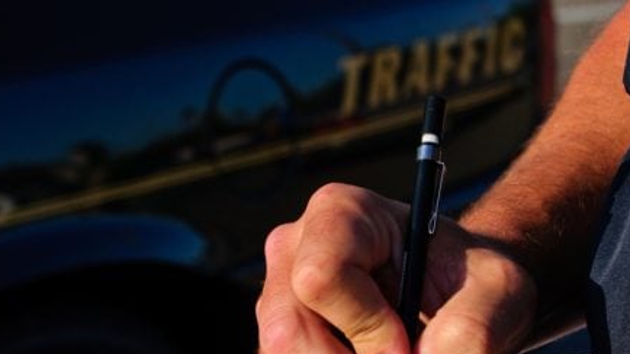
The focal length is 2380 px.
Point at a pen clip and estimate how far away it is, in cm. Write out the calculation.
Pixel: (436, 199)
Edges: (430, 234), (442, 161)
Size in the image = √((442 − 430)² + (234 − 161)²) = 74 px
Physical size ≈ 2.9 cm
Distance = focal length × physical size ÷ size in the image = 2380 × 2.9 ÷ 74 = 93.3 cm
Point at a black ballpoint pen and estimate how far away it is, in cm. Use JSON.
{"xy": [421, 224], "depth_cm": 92.3}
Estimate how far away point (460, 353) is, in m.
0.890
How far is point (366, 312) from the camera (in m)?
0.892
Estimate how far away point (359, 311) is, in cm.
89.1
